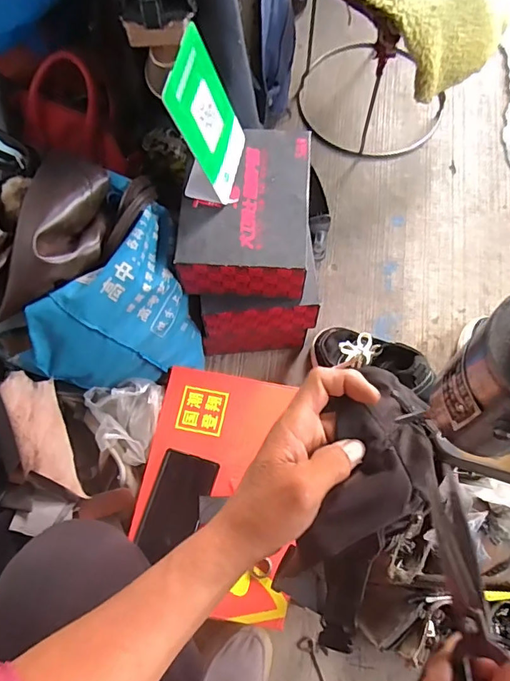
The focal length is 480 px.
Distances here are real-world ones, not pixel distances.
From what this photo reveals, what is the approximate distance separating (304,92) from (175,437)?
74.0 cm

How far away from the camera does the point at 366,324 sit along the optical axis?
2.753ft

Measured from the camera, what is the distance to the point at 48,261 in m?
0.57

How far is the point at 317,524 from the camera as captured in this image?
1.024 feet

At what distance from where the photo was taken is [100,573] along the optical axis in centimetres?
38.5

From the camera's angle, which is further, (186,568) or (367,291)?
(367,291)

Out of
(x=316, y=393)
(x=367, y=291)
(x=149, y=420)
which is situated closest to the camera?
(x=316, y=393)

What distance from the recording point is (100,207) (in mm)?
649

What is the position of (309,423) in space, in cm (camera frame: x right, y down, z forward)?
(3.8, 5.9, 32.9)

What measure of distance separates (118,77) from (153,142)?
0.390ft

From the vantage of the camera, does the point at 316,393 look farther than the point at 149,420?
No

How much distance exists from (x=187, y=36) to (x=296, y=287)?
29.9 centimetres

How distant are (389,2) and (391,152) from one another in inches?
11.04

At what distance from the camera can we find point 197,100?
58.6 cm

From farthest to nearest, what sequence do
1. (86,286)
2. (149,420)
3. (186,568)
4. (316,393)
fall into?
(149,420), (86,286), (316,393), (186,568)

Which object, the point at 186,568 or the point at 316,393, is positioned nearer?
the point at 186,568

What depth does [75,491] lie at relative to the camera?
60.9 centimetres

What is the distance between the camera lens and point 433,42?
73.7cm

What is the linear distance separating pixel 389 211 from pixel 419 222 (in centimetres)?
5.9

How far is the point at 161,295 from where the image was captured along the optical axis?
25.55 inches

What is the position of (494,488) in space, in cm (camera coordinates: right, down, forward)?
(30.9, 19.2, 59.2)

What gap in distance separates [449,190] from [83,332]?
2.323ft

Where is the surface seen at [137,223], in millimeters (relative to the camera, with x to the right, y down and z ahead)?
(-142, -137, 616)
